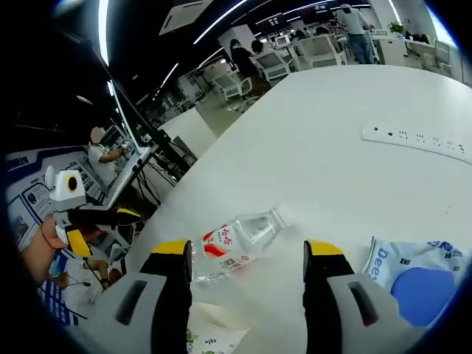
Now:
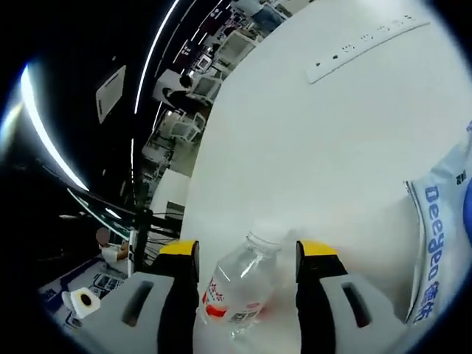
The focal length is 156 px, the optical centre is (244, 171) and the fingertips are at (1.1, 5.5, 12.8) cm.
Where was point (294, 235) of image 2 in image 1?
[295, 228]
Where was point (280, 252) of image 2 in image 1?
[280, 233]
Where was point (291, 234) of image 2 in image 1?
[294, 226]
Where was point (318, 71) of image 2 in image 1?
[373, 134]
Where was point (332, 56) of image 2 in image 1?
[389, 132]
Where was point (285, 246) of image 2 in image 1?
[285, 231]
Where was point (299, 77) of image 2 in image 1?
[355, 125]
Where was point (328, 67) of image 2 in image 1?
[382, 137]
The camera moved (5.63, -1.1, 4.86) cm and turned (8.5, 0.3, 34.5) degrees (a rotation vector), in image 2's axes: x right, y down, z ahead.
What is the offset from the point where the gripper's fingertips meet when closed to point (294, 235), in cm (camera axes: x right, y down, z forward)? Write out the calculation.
Match in image 1: (295, 228)
Lens distortion: small
Without the rotation = (295, 228) rotated by (-8.5, -0.3, -34.5) degrees = (328, 212)
Parallax in x = 328 − 294 = 34 px
Pixels from centre = 328 − 244 = 84 px
Depth = (focal length × move right − pixels from centre × move ahead) / parallax = (156 × 5.63 − 84 × 4.86) / 34 = (878.28 − 408.24) / 34 = 470.04 / 34 = 13.8 cm
Right of the camera ≈ 4.9 cm
Down from the camera ≈ 6.3 cm
Offset = (right, down, depth) − fingertips = (4.9, 6.3, 13.8) − (1.1, 5.5, 12.8) = (3.8, 0.8, 1.0) cm
Between the fingers? maybe
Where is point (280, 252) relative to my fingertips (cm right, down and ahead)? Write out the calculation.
Match in image 1: (280, 233)
Lens distortion: noticeable, but triangulation still works here
Without the rotation = (280, 233) rotated by (-8.5, -0.3, -34.5) degrees = (319, 226)
Parallax in x = 319 − 280 = 39 px
Pixels from centre = 319 − 244 = 75 px
Depth = (focal length × move right − pixels from centre × move ahead) / parallax = (156 × 5.63 − 75 × 4.86) / 39 = (878.28 − 364.5) / 39 = 513.78 / 39 = 13.2 cm
Right of the camera ≈ 3.5 cm
Down from the camera ≈ 7.8 cm
Offset = (right, down, depth) − fingertips = (3.5, 7.8, 13.2) − (1.1, 5.5, 12.8) = (2.4, 2.3, 0.4) cm
Between the fingers? no
